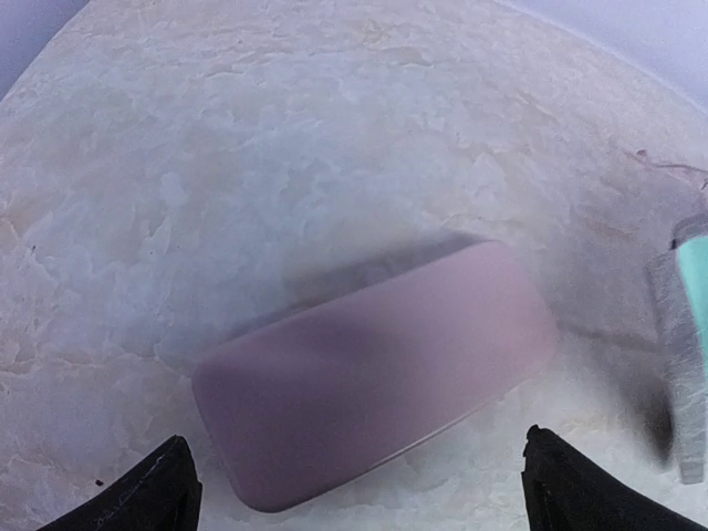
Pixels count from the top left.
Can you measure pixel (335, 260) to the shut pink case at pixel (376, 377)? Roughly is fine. 7 centimetres
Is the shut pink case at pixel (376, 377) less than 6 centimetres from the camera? no
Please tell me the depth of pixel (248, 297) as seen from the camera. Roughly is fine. 19 centimetres
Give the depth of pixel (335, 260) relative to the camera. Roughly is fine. 20 centimetres
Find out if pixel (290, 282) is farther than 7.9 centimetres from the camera yes
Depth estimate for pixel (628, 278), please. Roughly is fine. 24 centimetres
